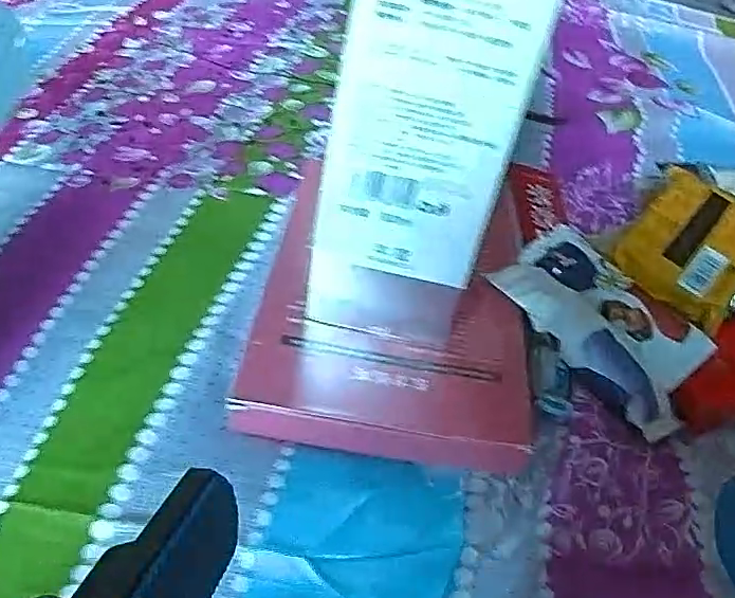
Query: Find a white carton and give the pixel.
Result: (x=433, y=105)
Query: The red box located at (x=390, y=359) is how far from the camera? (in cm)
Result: 27.1 centimetres
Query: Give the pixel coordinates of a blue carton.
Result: This photo doesn't show any blue carton.
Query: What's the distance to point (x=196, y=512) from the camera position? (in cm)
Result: 9.9 centimetres
